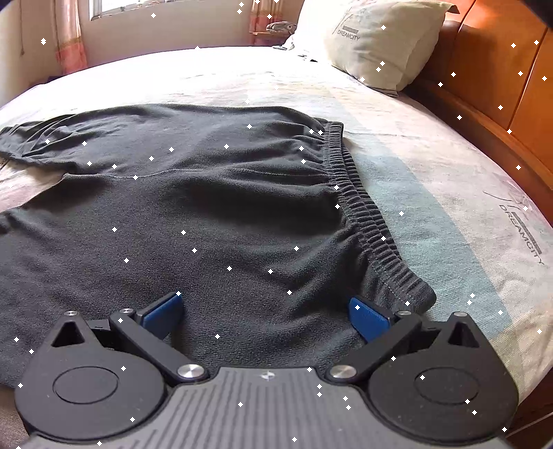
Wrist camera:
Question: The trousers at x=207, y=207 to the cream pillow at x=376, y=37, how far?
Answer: 0.653 m

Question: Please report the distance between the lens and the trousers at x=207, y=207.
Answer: 0.196 m

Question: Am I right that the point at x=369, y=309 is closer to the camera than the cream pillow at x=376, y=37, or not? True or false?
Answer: True

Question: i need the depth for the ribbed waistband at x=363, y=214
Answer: 0.192 m

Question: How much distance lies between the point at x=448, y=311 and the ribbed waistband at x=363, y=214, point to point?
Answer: 0.100 m

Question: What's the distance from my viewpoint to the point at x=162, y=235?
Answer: 0.176 m

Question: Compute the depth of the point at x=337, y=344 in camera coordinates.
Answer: 0.131 m

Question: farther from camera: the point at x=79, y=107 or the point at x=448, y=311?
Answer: The point at x=79, y=107

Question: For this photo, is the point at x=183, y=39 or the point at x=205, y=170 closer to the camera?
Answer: The point at x=205, y=170

